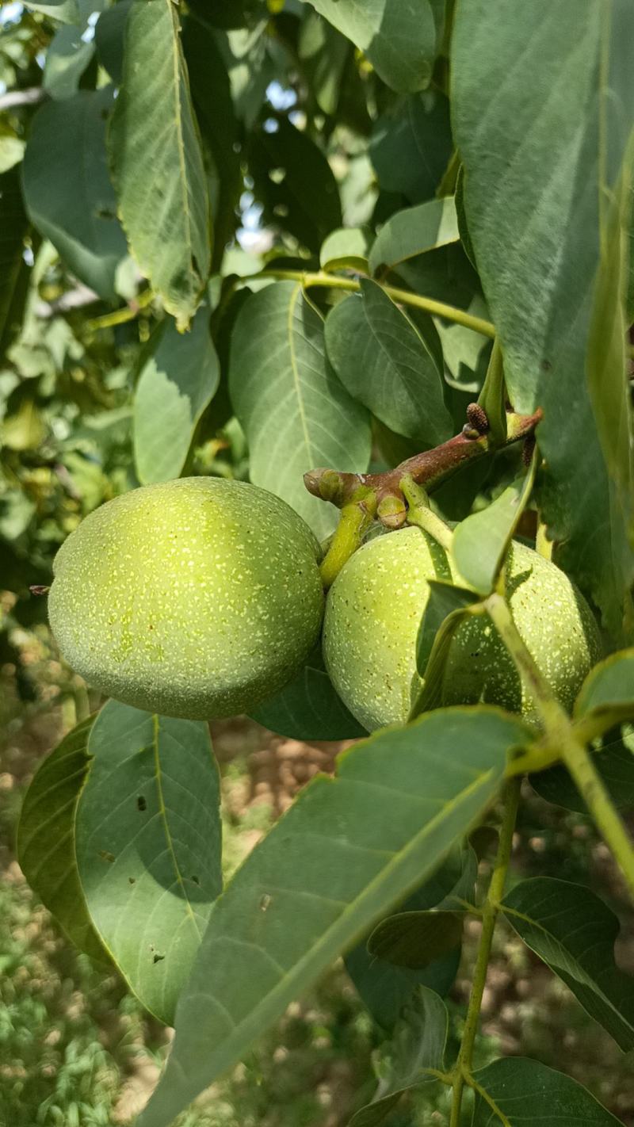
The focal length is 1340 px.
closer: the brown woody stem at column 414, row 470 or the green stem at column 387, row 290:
The brown woody stem.
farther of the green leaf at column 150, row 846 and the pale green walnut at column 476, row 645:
The green leaf.
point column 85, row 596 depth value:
22.2 centimeters.
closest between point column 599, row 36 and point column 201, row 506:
Point column 599, row 36.
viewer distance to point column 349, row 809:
16.8 centimeters.
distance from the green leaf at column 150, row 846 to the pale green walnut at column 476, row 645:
8.7 centimeters.
